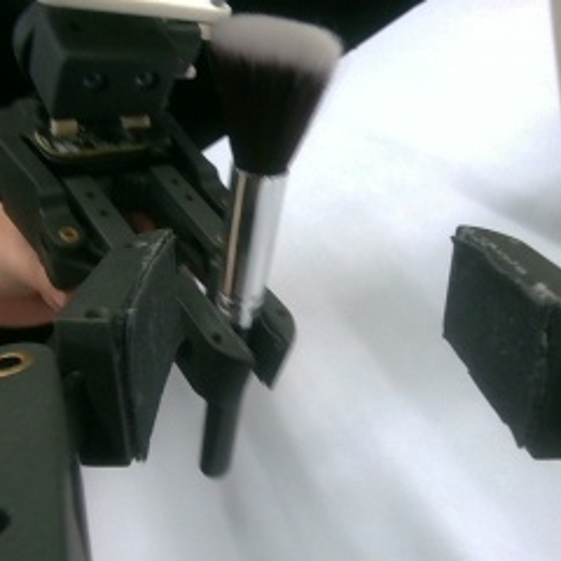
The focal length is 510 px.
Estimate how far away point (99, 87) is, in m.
0.180
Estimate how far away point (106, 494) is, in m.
0.265
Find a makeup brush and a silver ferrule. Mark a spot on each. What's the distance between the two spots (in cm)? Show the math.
Makeup brush: at (272, 52), depth: about 10.8 cm
Silver ferrule: at (255, 190), depth: about 12.7 cm
Gap in the image plane: about 2.6 cm
Depth gap = 12.7 - 10.8 = 1.9 cm
Total distance = sqrt(gap in the image plane^2 + depth gap^2) = sqrt(2.6^2 + 1.9^2) = 3.2 cm
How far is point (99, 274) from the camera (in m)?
0.088
